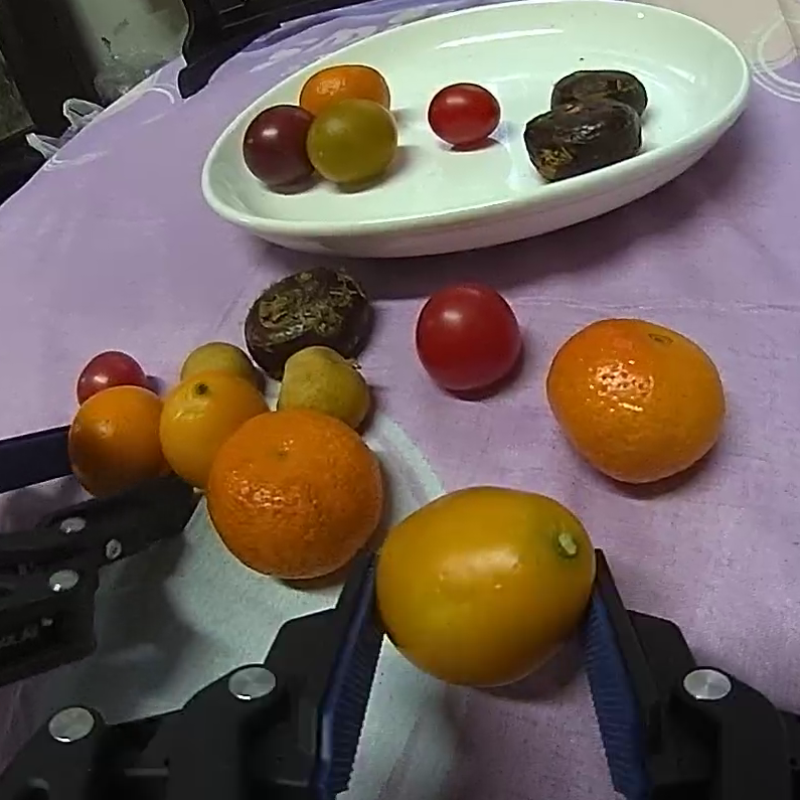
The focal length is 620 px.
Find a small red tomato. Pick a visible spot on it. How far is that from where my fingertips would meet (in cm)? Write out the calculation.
Where the fingertips would meet: pixel (487, 581), depth ≈ 12.9 cm
Small red tomato: pixel (469, 339), depth ≈ 16.5 cm
Forward = object depth - fingertip depth = 16.5 - 12.9 = 3.6 cm
Right of the fingertips ≈ -0.4 cm
Down from the fingertips ≈ -5.6 cm
Straight-line distance = sqrt(forward^2 + right^2 + down^2) = sqrt(3.6^2 + (-0.4)^2 + (-5.6)^2) = 6.7 cm
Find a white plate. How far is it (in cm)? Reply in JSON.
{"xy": [514, 39], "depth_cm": 32.2}
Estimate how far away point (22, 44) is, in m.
0.997
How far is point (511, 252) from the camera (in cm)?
21.4
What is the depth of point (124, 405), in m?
0.169
